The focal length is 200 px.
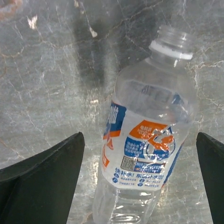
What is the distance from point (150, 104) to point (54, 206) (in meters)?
0.077

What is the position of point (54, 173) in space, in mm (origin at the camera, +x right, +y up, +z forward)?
(-27, -30, 103)

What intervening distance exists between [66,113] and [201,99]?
0.136m

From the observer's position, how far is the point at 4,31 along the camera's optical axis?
0.175 meters

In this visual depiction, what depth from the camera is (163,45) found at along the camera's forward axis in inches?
5.07

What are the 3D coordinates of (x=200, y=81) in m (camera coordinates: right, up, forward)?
(0.085, 0.030, 0.184)

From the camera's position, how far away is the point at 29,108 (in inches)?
8.18

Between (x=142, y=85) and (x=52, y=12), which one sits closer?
(x=142, y=85)

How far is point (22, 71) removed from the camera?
0.624 ft

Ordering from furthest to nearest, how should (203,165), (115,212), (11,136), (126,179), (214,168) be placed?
(11,136), (115,212), (126,179), (203,165), (214,168)

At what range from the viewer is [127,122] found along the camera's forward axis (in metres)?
0.137

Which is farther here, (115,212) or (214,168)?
(115,212)

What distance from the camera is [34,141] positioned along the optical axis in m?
0.226

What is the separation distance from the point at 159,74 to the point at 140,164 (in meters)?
0.067

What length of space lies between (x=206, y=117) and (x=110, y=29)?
0.129 m

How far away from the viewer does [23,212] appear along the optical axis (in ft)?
0.255

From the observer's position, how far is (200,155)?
0.132 meters
